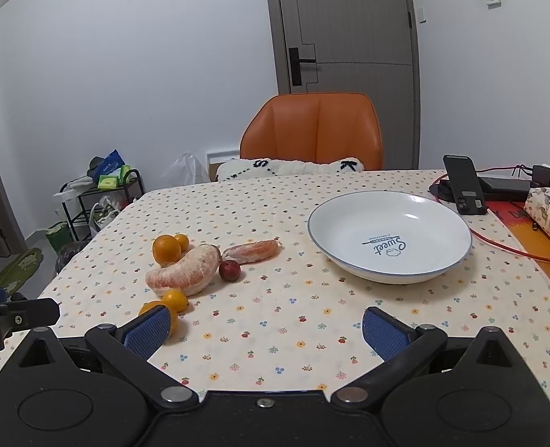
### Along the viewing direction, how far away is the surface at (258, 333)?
The surface at (258, 333) appears at a camera distance of 265 mm.

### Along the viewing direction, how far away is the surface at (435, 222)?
The surface at (435, 222) appears at a camera distance of 368 mm.

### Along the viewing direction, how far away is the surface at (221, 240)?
The surface at (221, 240) appears at a camera distance of 427 mm.

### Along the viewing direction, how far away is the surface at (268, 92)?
The surface at (268, 92) appears at a camera distance of 1691 mm.

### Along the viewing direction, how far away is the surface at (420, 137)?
The surface at (420, 137) appears at a camera distance of 1707 mm.

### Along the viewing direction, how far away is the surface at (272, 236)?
The surface at (272, 236) appears at a camera distance of 421 mm.

